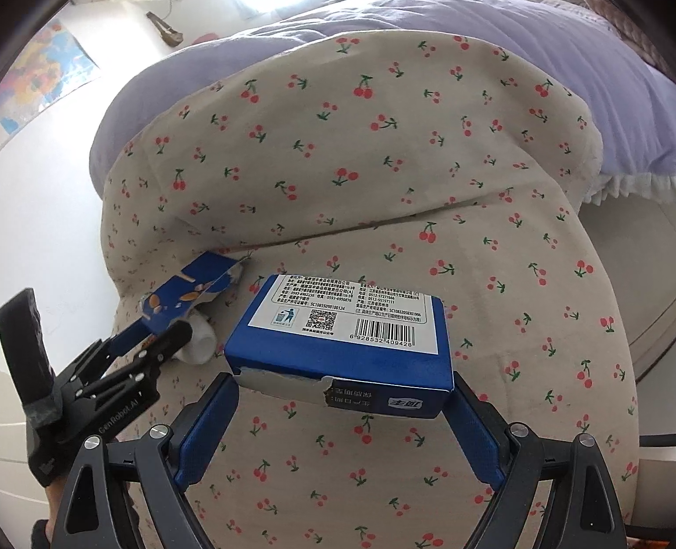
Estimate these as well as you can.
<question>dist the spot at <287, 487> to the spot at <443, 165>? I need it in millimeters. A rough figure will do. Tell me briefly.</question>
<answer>approx 259 mm</answer>
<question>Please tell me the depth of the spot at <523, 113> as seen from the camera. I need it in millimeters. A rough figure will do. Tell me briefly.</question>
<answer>Maybe 160 mm.</answer>
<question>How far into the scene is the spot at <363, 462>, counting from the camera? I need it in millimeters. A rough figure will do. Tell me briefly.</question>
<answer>That's 138 mm.</answer>
